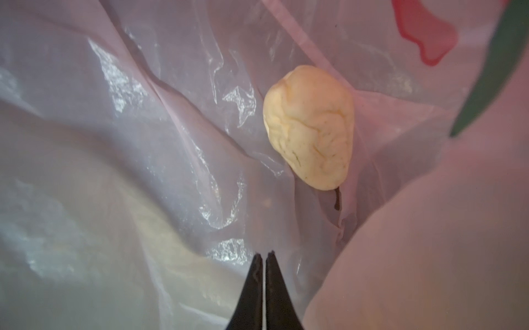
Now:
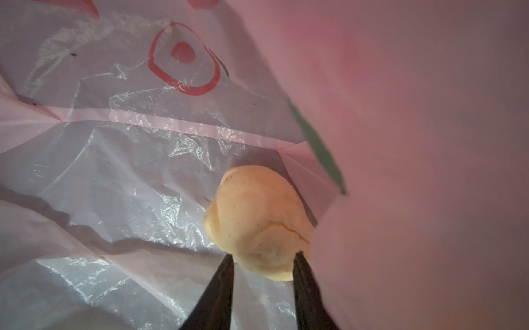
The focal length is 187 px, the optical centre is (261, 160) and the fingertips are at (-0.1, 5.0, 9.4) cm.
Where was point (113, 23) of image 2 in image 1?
out of view
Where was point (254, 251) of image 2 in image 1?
[318, 126]
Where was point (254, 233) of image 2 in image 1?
[325, 111]
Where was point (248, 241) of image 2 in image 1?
[316, 115]
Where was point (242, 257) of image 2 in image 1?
[305, 126]
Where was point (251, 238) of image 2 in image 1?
[320, 114]
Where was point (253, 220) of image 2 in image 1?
[329, 99]
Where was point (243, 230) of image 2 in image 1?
[318, 104]
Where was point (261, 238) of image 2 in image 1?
[329, 117]
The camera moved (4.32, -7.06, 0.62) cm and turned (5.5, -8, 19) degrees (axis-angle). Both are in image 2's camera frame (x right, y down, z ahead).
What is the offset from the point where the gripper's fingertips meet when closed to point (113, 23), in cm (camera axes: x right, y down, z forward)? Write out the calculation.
In image 1: out of view, so can't triangulate
Depth ≈ 15.3 cm
Right of the camera ≈ -12.1 cm
Down from the camera ≈ -10.6 cm
From the fingertips = (right, down, depth) - fingertips = (-12.1, -10.6, 15.3) - (-0.1, 5.0, 9.4) = (-12.0, -15.6, 5.9) cm
Would closing now pinch that exact spot? no
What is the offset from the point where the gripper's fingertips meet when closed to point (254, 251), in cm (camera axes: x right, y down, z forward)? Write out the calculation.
In image 1: (318, 126)
Lens distortion: small
Corrected for the turn = (318, 126) rotated by (-5.5, 8, -19) degrees = (334, 121)
Parallax in y = 121 - 251 = -130 px
Pixels from centre = 121 - 160 = -39 px
Depth = (focal length · move down - pixels from centre · move ahead) / parallax = (187 · (-7.06) - (-39) · 0.62) / (-130) = (-1320.22 - (-24.18)) / (-130) = -1296.04 / (-130) = 10.0 cm
Right of the camera ≈ -0.3 cm
Down from the camera ≈ 4.6 cm
From the fingertips = (right, down, depth) - fingertips = (-0.3, 4.6, 10.0) - (-0.1, 5.0, 9.4) = (-0.2, -0.4, 0.6) cm
Would closing now pinch that exact spot? maybe
